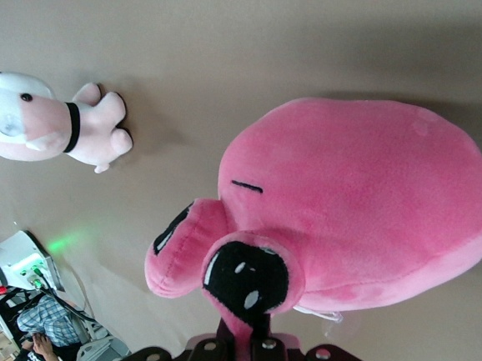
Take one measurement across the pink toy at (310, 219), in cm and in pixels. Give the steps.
True size ≈ 19.0 cm
Endpoints: (159, 295), (471, 140)
Apparent size = √((471 - 159)² + (295 - 140)²) = 348 px
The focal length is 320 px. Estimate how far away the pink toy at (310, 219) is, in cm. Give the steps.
Distance from the camera = focal length × true size / apparent size = 320 × 19.0 / 348 = 17.5 cm
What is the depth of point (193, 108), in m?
0.413
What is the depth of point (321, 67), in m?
0.300
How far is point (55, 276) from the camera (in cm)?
109.3
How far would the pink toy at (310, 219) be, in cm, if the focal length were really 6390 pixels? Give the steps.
Distance from the camera = focal length × true size / apparent size = 6390 × 19.0 / 348 = 348.9 cm
